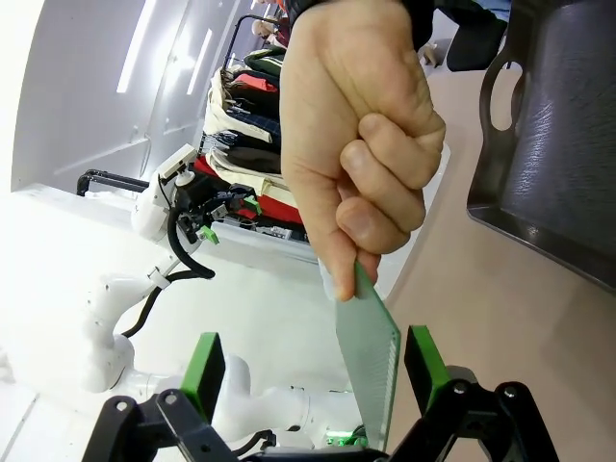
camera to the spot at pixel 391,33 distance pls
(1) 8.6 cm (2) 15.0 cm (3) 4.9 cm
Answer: (2)
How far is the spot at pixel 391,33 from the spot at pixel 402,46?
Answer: 0.9 cm
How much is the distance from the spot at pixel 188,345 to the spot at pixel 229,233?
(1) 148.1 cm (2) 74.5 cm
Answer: (2)
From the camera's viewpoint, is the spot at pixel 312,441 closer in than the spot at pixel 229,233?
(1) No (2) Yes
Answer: (2)
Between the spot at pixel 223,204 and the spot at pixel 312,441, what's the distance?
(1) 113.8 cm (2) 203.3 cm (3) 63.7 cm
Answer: (3)
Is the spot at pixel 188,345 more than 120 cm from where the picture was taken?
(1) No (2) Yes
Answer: (2)
